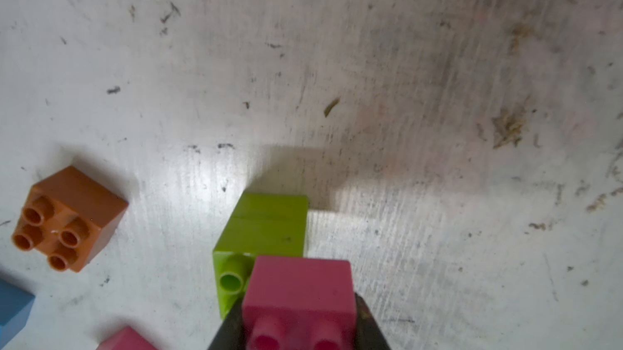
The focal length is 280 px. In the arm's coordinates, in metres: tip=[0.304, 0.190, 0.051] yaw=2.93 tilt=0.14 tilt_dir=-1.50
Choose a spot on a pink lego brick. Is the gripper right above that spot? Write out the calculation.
Pink lego brick: at (299, 304)
Spot straight below the gripper: (302, 315)
Offset right in the image: about -0.001 m
Offset up in the image: about 0.017 m
Image right, in the arm's axes = (cos(yaw), sin(yaw)) = (cos(2.93), sin(2.93)) = (-0.978, 0.210)
Image up, in the arm's axes = (-sin(yaw), cos(yaw)) = (-0.210, -0.978)
Move = offset right * image right + offset up * image up = -0.001 * (-0.978, 0.210) + 0.017 * (-0.210, -0.978) = (-0.003, -0.017) m
New position = tip + move = (0.304, 0.190) + (-0.003, -0.017) = (0.301, 0.173) m
Distance to move = sqrt((-0.003)^2 + (-0.017)^2) = 0.017 m
Lined up (within 0.02 m)? 0.017 < 0.02, so yes
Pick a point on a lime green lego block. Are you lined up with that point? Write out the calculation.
Lime green lego block: at (266, 226)
Spot straight below the gripper: (302, 315)
Offset right in the image: about -0.016 m
Offset up in the image: about 0.016 m
Image right, in the arm's axes = (cos(yaw), sin(yaw)) = (cos(2.93), sin(2.93)) = (-0.978, 0.210)
Image up, in the arm's axes = (-sin(yaw), cos(yaw)) = (-0.210, -0.978)
Move = offset right * image right + offset up * image up = -0.016 * (-0.978, 0.210) + 0.016 * (-0.210, -0.978) = (0.012, -0.019) m
New position = tip + move = (0.304, 0.190) + (0.012, -0.019) = (0.316, 0.171) m
Distance to move = sqrt(0.012^2 + (-0.019)^2) = 0.022 m
Lined up (within 0.02 m)? 0.022 >= 0.02, so no
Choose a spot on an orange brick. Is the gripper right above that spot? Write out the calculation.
Orange brick: at (71, 212)
Spot straight below the gripper: (302, 315)
Offset right in the image: about -0.101 m
Offset up in the image: about 0.018 m
Image right, in the arm's axes = (cos(yaw), sin(yaw)) = (cos(2.93), sin(2.93)) = (-0.978, 0.210)
Image up, in the arm's axes = (-sin(yaw), cos(yaw)) = (-0.210, -0.978)
Move = offset right * image right + offset up * image up = -0.101 * (-0.978, 0.210) + 0.018 * (-0.210, -0.978) = (0.095, -0.039) m
New position = tip + move = (0.304, 0.190) + (0.095, -0.039) = (0.399, 0.151) m
Distance to move = sqrt(0.095^2 + (-0.039)^2) = 0.103 m
Lined up (within 0.02 m)? 0.103 >= 0.02, so no
